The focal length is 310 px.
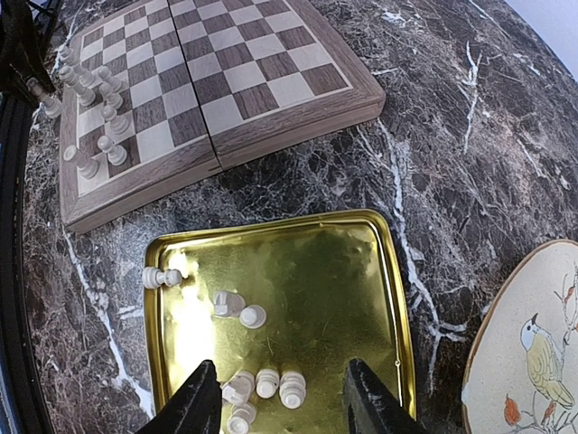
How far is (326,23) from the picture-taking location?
26.1 centimetres

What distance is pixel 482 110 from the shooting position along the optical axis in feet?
0.81

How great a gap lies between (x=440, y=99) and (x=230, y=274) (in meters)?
0.24

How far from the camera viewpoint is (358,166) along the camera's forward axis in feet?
0.77

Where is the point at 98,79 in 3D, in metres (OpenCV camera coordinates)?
(-0.189, -0.144, 0.262)

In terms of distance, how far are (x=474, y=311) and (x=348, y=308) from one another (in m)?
0.10

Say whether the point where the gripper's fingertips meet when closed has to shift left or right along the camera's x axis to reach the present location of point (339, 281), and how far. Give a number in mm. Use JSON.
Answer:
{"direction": "right", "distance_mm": 39}

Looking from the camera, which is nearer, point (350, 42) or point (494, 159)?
point (494, 159)

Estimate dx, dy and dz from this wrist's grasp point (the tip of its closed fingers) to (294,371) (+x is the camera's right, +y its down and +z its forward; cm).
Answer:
(0.9, 5.0, 9.5)

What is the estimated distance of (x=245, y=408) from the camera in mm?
177

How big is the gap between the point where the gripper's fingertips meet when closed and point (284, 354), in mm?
106

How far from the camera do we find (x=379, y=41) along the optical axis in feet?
0.93

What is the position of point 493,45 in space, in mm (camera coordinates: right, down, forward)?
(262, -212, 278)

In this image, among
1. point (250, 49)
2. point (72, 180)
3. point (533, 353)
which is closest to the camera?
point (533, 353)

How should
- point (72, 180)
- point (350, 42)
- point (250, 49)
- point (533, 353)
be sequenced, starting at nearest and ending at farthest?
point (533, 353)
point (72, 180)
point (250, 49)
point (350, 42)

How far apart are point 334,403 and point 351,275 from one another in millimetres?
90

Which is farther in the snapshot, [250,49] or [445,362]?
[250,49]

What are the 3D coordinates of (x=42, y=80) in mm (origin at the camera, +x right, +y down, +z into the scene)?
(-174, -100, 165)

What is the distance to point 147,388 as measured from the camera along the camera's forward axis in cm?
19.1

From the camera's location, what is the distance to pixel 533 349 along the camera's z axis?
6.59 inches

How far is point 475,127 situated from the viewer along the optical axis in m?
0.24

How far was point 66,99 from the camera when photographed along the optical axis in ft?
0.85

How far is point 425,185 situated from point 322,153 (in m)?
0.09

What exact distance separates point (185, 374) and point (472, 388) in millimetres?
196

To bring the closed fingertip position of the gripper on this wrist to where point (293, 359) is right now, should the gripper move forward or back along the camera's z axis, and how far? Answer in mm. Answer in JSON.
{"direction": "forward", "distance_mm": 98}

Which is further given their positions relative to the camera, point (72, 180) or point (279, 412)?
point (72, 180)

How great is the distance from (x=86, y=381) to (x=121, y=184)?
16.3cm
